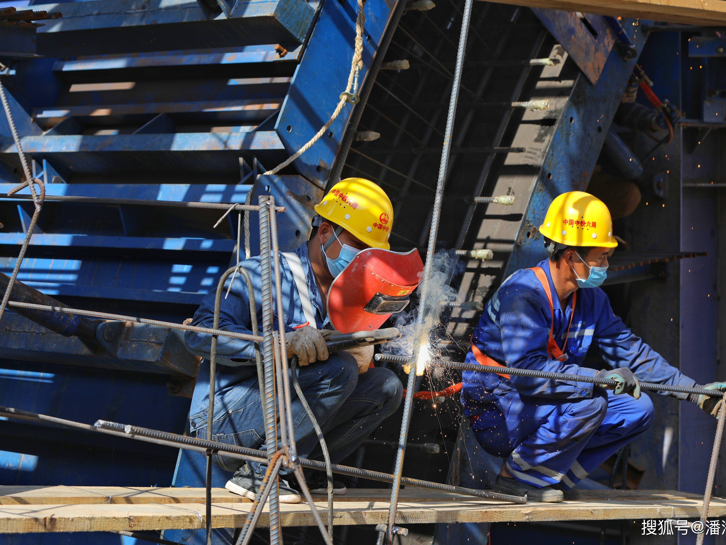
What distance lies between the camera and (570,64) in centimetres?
904

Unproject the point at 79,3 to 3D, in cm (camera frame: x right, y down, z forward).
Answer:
(-163, -155, 797)

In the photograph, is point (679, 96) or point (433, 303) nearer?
point (433, 303)

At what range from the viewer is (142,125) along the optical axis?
8.21 metres

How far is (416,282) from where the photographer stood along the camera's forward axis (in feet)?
18.3

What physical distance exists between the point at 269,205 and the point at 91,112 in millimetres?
4193

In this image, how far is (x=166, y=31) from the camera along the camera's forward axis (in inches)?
288

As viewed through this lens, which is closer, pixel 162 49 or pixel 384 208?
pixel 384 208

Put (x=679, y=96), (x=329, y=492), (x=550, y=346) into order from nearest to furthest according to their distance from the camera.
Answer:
(x=329, y=492), (x=550, y=346), (x=679, y=96)

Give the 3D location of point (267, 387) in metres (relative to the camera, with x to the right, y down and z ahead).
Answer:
(-0.29, 0.35, 4.16)

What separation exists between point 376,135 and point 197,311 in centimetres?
264

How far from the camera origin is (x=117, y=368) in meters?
7.59

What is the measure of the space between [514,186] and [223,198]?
7.98ft

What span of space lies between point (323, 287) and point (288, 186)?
122cm

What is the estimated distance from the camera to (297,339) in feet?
16.6

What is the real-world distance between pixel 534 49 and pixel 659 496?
10.2 feet

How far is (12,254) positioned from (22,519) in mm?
4930

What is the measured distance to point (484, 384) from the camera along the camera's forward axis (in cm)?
683

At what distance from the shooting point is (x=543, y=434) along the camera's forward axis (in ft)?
21.4

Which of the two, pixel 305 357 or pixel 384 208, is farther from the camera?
pixel 384 208

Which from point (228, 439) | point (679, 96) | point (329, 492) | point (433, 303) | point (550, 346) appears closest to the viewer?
point (329, 492)

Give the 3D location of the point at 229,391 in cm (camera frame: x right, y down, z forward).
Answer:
(-56, 50, 577)

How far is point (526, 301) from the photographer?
6.51 meters
